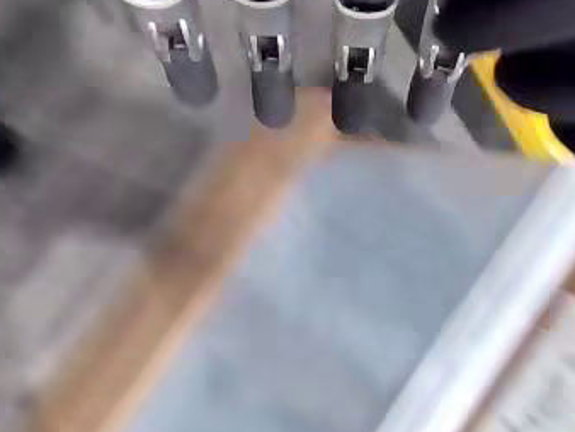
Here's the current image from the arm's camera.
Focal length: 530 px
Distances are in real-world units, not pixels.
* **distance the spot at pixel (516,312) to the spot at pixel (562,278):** 1.7in
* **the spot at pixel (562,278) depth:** 10.4in
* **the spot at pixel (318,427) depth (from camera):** 12.2in
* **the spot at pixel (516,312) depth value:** 9.6in
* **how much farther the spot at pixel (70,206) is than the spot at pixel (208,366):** 7.4in
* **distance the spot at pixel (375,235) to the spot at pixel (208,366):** 7.1in
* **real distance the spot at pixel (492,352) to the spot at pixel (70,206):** 19.8in
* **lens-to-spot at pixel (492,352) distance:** 9.7in
